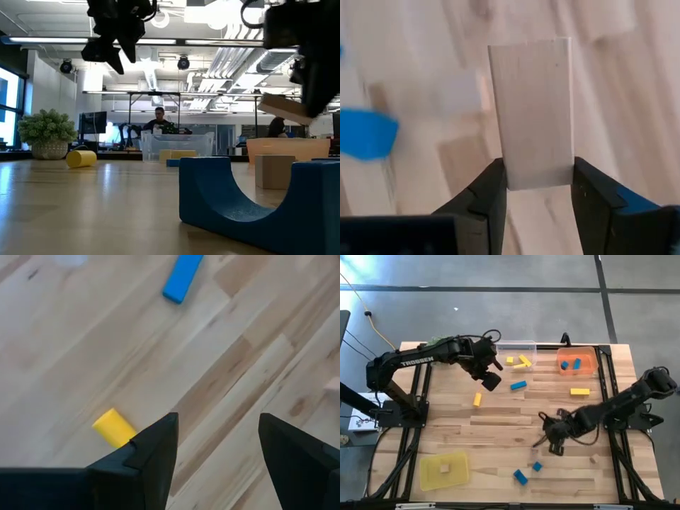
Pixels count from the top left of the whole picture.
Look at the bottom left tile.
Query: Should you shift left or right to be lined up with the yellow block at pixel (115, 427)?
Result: Left
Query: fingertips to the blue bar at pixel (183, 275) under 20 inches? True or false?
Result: True
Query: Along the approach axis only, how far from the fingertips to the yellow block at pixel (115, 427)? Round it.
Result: 5 inches
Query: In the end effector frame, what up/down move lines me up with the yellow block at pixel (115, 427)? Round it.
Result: 3 inches down
